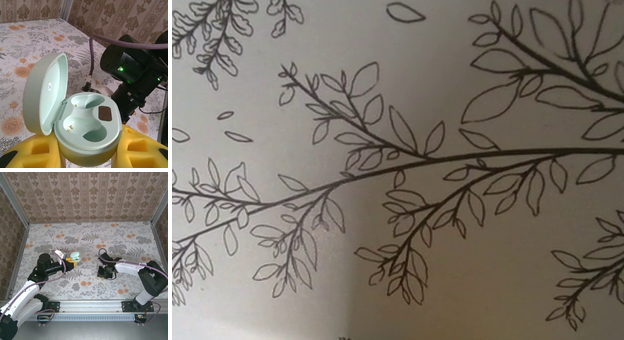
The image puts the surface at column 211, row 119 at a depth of eighty-three millimetres.
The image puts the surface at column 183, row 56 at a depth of seventy-nine millimetres.
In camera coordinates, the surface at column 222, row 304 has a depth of one hundred millimetres.
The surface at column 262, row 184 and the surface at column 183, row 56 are twenty-seven millimetres apart.
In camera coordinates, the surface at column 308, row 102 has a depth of seventy-six millimetres.
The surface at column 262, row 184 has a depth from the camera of eighty-five millimetres.
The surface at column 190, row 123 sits eighty-four millimetres from the camera.
